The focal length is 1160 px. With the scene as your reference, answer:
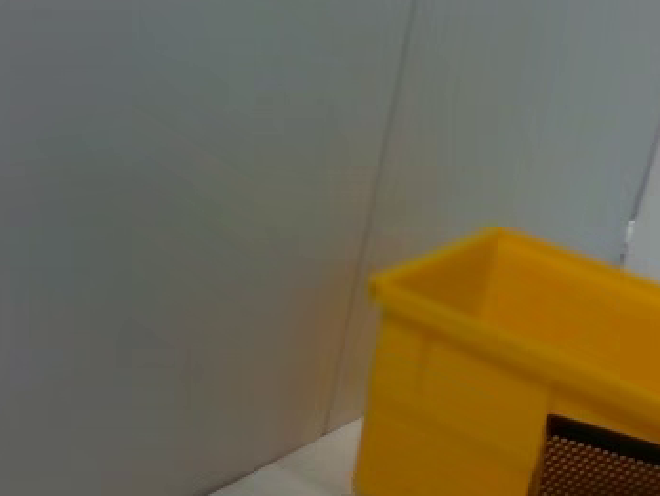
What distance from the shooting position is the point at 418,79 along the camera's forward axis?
59.0 centimetres

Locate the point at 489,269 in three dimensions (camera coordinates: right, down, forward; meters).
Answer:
(0.087, 0.012, 0.647)

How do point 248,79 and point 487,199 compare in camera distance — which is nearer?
point 248,79

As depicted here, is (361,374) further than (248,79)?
Yes

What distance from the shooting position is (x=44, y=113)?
0.387 meters

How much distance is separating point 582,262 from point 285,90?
0.212 metres

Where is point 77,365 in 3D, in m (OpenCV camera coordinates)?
(-0.098, 0.046, 0.449)

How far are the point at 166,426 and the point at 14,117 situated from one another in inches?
7.40

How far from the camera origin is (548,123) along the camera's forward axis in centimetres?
74.9

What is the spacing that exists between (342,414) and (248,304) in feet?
0.478

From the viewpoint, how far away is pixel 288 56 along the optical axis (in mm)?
492

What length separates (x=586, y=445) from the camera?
473 mm

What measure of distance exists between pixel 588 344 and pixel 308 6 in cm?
25.0

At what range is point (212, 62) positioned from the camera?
451 mm

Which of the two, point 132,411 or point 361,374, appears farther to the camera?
point 361,374

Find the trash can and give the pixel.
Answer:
(598, 371)

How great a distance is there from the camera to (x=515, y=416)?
524mm

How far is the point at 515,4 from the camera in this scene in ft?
2.138
